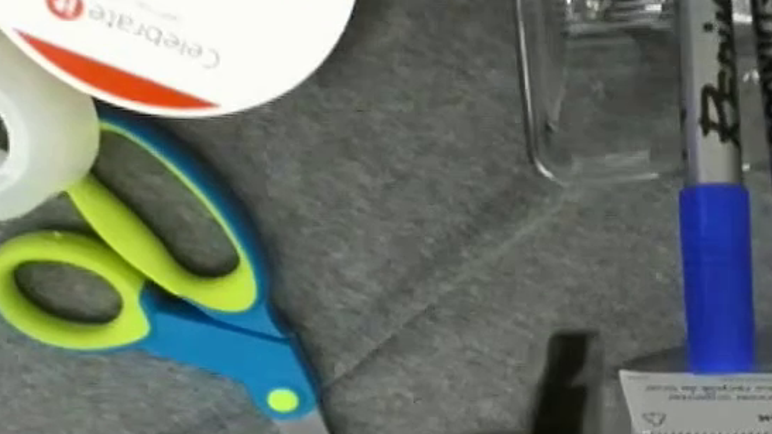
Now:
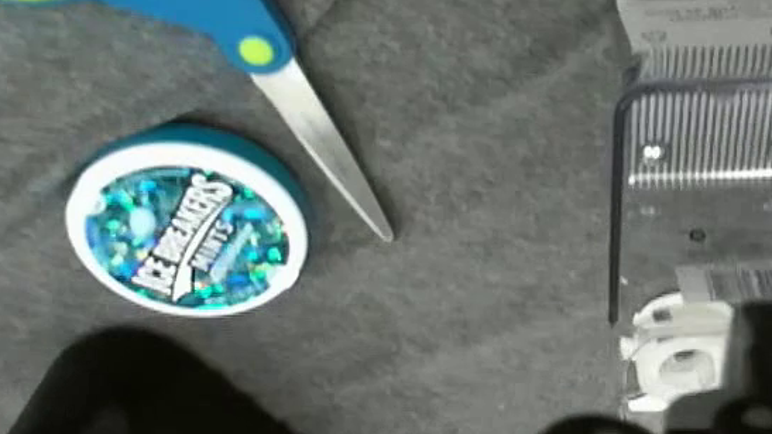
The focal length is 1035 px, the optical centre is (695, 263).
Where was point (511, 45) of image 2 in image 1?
[517, 400]
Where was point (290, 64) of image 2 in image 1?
[311, 411]
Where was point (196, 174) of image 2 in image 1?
out of view
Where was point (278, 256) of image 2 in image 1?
out of view
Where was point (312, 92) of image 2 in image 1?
out of view
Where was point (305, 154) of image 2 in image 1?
out of view
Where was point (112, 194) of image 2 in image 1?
out of view
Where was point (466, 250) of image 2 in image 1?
out of view
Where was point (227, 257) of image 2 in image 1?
out of view
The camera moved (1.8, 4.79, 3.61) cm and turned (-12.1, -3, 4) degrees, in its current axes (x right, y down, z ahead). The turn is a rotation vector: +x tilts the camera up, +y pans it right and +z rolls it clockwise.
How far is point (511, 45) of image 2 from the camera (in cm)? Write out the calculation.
Match in image 1: (517, 400)
Lens distortion: small
With the camera's turn undone = (517, 400) rotated by (12.1, 3, -4) degrees = (576, 190)
Disparity in y = 190 - 45 = 145 px
Pixels from centre = 190 - 263 = -73 px
Depth = (focal length * move down - pixels from centre * move ahead) / disparity = (1035 * 4.79 - (-73) * 3.61) / 145 = (4957.65 - (-263.53)) / 145 = 5221.18 / 145 = 36.0 cm
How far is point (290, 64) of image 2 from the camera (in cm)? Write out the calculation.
Match in image 1: (311, 411)
Lens distortion: small
With the camera's turn undone = (311, 411) rotated by (12.1, 3, -4) degrees = (379, 215)
Disparity in y = 215 - 64 = 151 px
Pixels from centre = 215 - 263 = -48 px
Depth = (focal length * move down - pixels from centre * move ahead) / disparity = (1035 * 4.79 - (-48) * 3.61) / 151 = (4957.65 - (-173.28)) / 151 = 5130.93 / 151 = 34.0 cm
